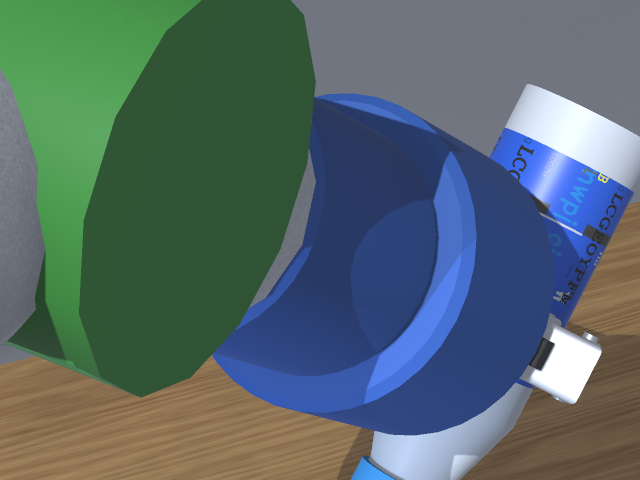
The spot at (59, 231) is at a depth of 37.1 centimeters.
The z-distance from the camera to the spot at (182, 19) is 37.6 centimeters.
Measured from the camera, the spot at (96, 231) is 37.2 centimeters away.
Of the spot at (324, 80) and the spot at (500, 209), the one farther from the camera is the spot at (324, 80).
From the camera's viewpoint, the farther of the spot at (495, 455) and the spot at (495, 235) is the spot at (495, 455).
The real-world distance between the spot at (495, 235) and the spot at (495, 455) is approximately 46.1 centimeters.
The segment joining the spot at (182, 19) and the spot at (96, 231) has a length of 4.1 centimeters.
